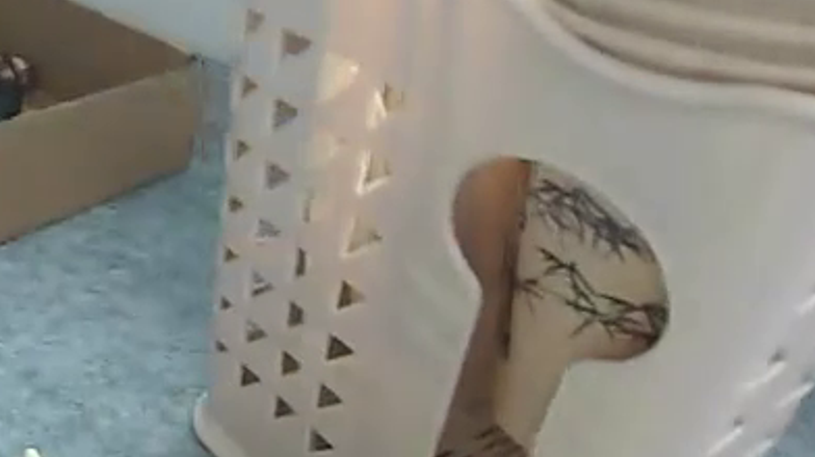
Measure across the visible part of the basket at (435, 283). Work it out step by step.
Actual size ≈ 14.0 cm
Edges: (229, 147), (774, 441)
Size in pixels = √((774 − 229)² + (441 − 147)²) = 619 px
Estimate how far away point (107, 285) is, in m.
0.339
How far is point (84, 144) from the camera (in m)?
0.353
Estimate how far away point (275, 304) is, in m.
0.237
